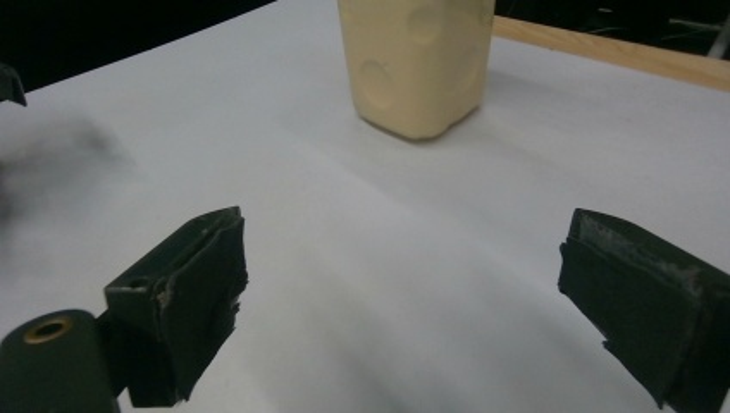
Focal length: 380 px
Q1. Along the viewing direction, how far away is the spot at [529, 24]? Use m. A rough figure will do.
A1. Somewhere near 0.44 m.

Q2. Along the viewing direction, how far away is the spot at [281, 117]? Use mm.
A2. About 319 mm.

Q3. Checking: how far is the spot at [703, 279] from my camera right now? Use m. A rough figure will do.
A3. Somewhere near 0.06 m.

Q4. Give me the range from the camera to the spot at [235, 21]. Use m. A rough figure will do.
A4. I'd say 0.51 m.

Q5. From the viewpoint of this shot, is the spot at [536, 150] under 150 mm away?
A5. no

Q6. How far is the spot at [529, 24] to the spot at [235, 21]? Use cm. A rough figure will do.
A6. roughly 38 cm

